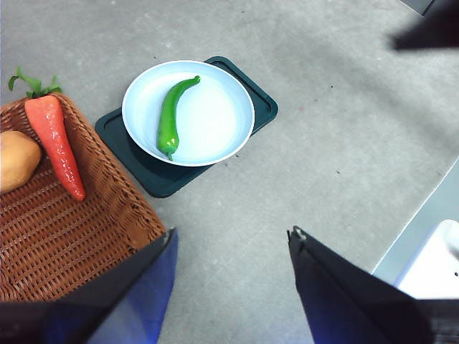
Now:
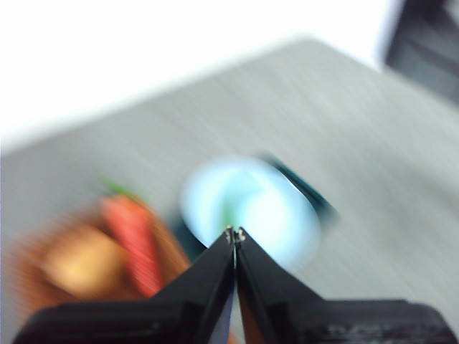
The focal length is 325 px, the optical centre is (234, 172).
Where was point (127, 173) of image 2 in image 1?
[53, 72]
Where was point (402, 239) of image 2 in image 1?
[350, 144]
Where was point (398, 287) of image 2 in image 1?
[341, 189]
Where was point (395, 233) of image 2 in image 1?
[343, 138]
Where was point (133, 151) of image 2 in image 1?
[59, 46]
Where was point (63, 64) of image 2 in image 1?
out of view
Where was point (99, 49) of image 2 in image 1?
out of view
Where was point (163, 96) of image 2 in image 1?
out of view
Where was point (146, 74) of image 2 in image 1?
out of view
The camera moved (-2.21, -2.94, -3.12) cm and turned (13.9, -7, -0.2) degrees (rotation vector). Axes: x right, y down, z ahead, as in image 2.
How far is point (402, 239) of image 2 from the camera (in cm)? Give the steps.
In image 1: (350, 144)
Lens distortion: small
Without the rotation = (350, 144) rotated by (-13.9, 7, 0.2) degrees = (398, 225)
Disparity in y = 225 - 239 = -14 px
Pixels from centre = 225 - 172 = 53 px
Depth = (focal length * move down - pixels from centre * move ahead) / disparity = (325 * (-2.94) - 53 * (-3.12)) / (-14) = (-955.5 - (-165.36)) / (-14) = -790.14 / (-14) = 56.4 cm
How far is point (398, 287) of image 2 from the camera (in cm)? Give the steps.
In image 1: (341, 189)
Lens distortion: small
Without the rotation = (341, 189) rotated by (-13.9, 7, 0.2) degrees = (393, 274)
Disparity in y = 274 - 287 = -13 px
Pixels from centre = 274 - 172 = 102 px
Depth = (focal length * move down - pixels from centre * move ahead) / disparity = (325 * (-2.94) - 102 * (-3.12)) / (-13) = (-955.5 - (-318.24)) / (-13) = -637.26 / (-13) = 49.0 cm
